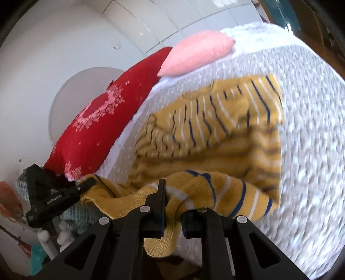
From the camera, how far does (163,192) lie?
0.097m

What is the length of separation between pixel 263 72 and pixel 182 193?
1.280 feet

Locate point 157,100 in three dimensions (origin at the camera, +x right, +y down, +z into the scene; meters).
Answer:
(-0.060, -0.230, 0.608)

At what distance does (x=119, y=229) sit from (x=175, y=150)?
245mm

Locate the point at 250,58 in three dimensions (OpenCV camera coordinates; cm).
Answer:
(29.7, -33.3, 33.8)

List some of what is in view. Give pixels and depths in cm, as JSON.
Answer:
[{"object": "red cushion", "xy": [90, 129], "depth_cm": 56.7}]

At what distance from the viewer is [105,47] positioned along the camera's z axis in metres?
1.417

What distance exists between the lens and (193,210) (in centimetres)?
7.9

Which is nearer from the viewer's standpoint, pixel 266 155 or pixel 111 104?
pixel 266 155

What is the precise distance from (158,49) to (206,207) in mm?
2501

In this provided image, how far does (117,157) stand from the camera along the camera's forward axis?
52.3 centimetres

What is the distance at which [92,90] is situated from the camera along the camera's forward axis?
4.340 feet

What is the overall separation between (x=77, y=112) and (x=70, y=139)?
2.886 feet

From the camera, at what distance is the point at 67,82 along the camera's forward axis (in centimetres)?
107.3

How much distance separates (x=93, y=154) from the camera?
57.6 centimetres

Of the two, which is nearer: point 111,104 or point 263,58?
point 263,58

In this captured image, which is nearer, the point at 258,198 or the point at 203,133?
the point at 258,198

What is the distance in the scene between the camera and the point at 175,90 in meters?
0.559
